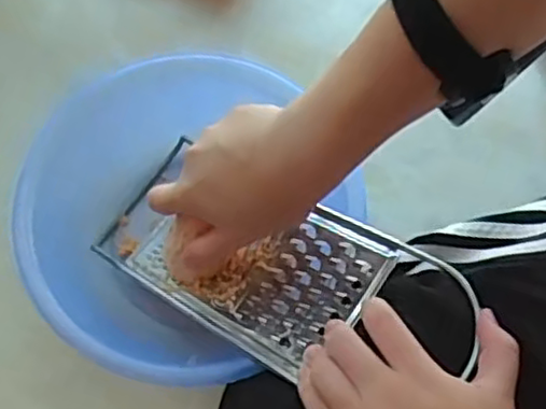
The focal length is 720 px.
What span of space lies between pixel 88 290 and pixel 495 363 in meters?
0.280

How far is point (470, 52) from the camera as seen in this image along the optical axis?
1.084 ft

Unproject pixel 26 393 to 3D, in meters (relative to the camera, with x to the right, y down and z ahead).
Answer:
(-0.172, 0.133, 0.506)

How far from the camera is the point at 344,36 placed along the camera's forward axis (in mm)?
620

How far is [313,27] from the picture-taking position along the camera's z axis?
0.626m

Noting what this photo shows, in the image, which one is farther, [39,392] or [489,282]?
[39,392]

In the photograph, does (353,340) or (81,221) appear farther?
(81,221)

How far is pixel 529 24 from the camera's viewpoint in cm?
32.4

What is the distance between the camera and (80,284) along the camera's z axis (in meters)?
0.501

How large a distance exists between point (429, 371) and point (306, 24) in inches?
13.98

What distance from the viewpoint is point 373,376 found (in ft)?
1.198

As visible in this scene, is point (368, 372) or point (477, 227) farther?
point (477, 227)

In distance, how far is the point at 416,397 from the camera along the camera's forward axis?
0.353 m

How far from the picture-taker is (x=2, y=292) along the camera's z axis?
52.7 cm

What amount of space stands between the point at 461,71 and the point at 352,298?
16.3 centimetres

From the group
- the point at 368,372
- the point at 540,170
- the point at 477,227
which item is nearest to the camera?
the point at 368,372

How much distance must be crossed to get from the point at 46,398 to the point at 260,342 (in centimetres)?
16.8

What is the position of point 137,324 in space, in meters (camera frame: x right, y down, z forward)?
(-0.095, 0.084, 0.505)

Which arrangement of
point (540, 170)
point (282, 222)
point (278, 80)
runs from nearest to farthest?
point (282, 222) < point (278, 80) < point (540, 170)

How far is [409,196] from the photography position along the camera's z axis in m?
0.557

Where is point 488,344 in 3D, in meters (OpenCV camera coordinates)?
(0.115, 0.075, 0.378)

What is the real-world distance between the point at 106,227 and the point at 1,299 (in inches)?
3.53
